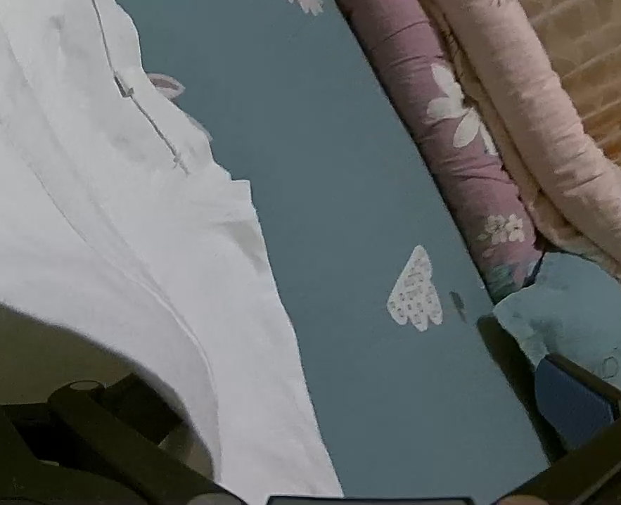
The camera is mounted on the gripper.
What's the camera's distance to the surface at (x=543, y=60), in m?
0.648

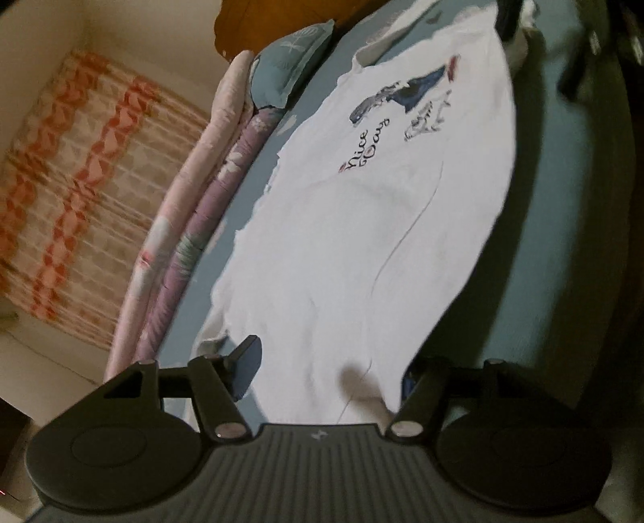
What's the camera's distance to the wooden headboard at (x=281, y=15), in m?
0.899

